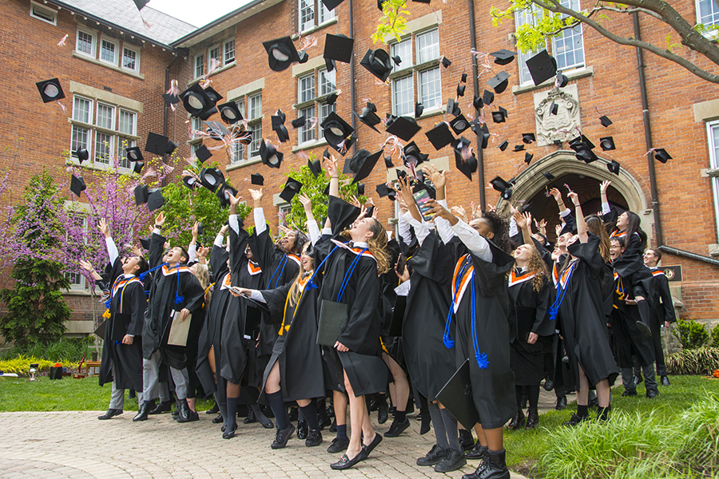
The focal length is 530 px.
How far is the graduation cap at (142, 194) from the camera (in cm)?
950.8
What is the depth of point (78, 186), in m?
8.602
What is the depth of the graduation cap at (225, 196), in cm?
690.6
